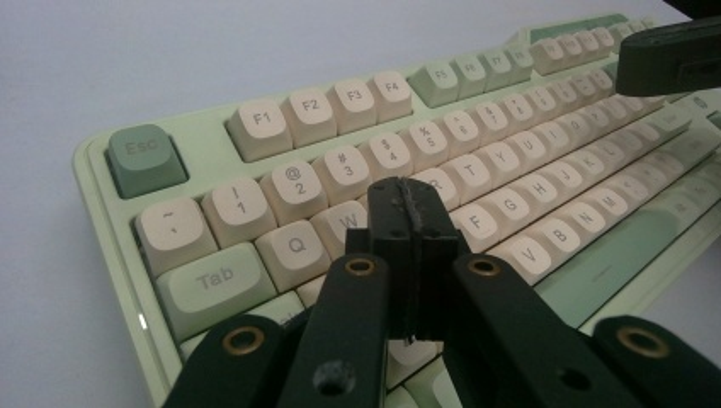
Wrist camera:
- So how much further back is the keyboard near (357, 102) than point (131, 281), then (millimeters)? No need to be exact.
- 44 millimetres.
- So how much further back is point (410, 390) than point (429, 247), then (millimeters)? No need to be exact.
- 20 millimetres.
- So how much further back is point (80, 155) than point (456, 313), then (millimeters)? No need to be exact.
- 42 millimetres.
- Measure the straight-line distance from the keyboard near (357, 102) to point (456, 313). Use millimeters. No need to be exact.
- 95 millimetres.
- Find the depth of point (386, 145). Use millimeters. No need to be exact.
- 135 millimetres.
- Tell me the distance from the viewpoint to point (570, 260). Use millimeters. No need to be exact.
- 138 millimetres.
